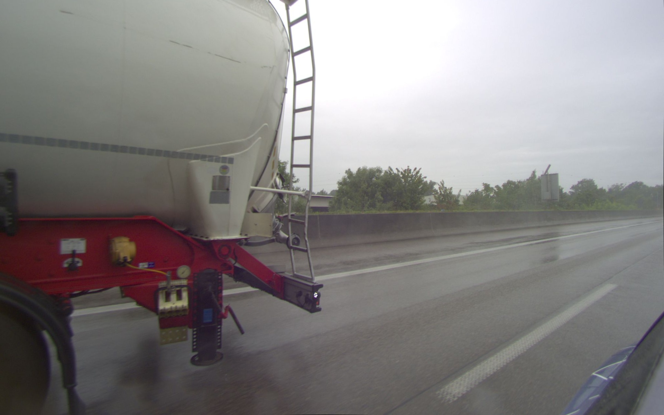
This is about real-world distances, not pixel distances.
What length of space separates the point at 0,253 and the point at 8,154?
0.63 meters

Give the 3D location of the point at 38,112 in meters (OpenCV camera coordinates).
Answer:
(-1.65, -0.50, 1.96)

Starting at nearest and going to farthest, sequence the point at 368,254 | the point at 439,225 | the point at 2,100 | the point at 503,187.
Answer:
the point at 2,100, the point at 368,254, the point at 439,225, the point at 503,187

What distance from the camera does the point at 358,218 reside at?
13.3 m

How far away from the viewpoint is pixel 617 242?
13.5m

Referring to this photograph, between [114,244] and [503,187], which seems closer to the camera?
[114,244]

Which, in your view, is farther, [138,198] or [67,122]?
[138,198]

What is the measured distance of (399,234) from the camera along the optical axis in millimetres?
14553

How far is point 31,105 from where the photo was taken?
193cm

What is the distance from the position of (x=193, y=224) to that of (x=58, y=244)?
88cm

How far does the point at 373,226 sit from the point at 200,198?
449 inches

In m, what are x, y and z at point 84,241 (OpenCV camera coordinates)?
(-1.66, 0.25, 2.35)

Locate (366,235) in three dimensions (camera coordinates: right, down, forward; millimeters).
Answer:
(1503, 1211, 13389)

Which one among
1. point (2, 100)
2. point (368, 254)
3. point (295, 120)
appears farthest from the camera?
point (368, 254)

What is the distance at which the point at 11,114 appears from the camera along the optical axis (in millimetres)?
1894

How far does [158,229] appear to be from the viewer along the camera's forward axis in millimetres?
2658

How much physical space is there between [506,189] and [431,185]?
2451 cm

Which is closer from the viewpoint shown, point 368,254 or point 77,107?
point 77,107

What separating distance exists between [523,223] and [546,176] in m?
10.1

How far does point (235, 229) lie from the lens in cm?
305

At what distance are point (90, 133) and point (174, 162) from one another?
508 mm

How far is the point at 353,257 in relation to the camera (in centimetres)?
947

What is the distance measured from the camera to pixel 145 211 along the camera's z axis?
2.49 m
